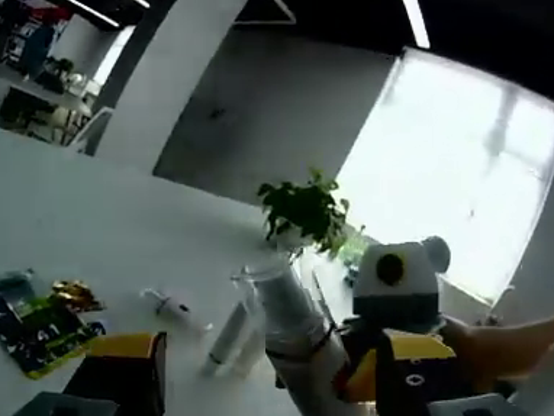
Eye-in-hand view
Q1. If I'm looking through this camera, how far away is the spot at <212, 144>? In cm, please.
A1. approximately 351.6 centimetres

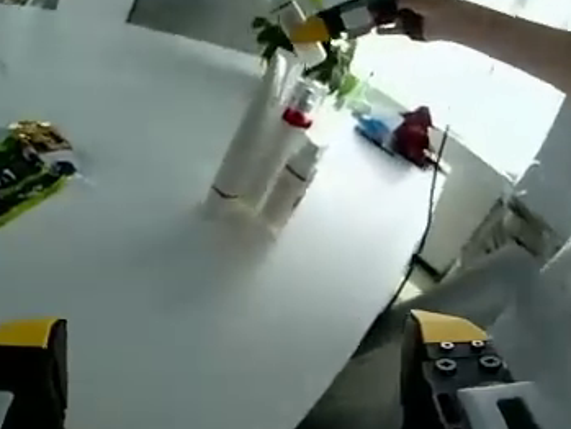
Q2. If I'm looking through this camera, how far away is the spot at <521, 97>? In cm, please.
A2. approximately 190.1 centimetres

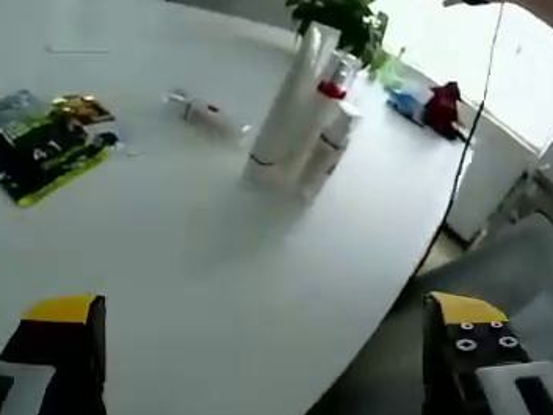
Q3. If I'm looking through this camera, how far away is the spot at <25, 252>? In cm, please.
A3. approximately 18.3 centimetres

